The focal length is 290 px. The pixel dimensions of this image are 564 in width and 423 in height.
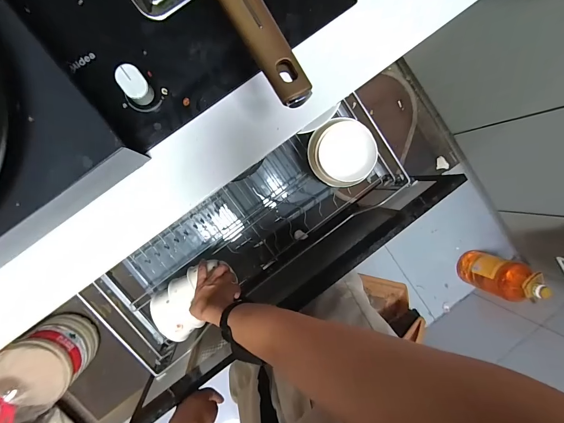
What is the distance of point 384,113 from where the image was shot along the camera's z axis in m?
1.262

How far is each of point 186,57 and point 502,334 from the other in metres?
1.530

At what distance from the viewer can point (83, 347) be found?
104.0cm

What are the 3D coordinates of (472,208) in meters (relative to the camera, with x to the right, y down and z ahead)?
(0.840, -0.014, 1.286)

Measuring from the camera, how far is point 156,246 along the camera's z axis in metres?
0.722

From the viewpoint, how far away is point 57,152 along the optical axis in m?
0.317

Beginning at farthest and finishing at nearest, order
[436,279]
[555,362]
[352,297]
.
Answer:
[436,279], [555,362], [352,297]

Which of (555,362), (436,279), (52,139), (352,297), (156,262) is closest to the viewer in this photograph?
(52,139)

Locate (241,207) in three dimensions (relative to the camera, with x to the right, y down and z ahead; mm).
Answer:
(-104, -10, 756)

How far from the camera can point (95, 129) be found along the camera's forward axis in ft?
1.047

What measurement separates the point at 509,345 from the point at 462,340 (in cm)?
20.3

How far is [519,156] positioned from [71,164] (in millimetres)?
1270

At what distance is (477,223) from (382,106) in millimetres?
675

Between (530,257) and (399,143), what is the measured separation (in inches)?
27.71

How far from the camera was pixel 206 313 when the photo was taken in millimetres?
513

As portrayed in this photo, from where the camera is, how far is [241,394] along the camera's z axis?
614 millimetres

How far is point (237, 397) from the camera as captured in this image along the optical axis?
622 mm

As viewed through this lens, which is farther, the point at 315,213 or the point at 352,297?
the point at 315,213

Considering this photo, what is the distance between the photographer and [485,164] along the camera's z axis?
1.147 meters

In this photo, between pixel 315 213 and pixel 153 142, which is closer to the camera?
pixel 153 142

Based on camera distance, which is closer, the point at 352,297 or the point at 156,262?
the point at 352,297

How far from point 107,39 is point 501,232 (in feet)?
5.007

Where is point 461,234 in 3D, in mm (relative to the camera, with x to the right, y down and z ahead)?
(819, 103, 1332)
